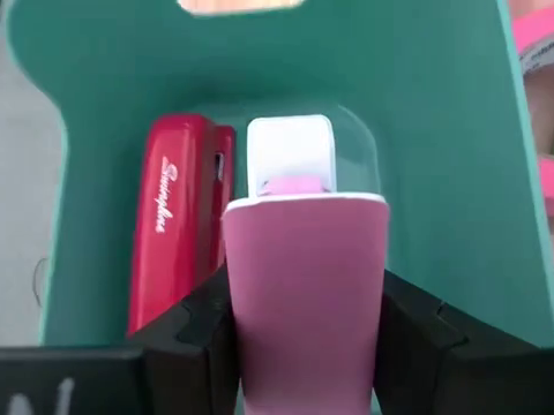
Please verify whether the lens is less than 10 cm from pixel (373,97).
No.
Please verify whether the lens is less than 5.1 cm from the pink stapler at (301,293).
No.
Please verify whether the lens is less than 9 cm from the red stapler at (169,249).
No.
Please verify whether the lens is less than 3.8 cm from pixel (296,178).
No.
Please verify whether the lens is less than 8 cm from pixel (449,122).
No.
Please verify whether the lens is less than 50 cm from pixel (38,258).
No.
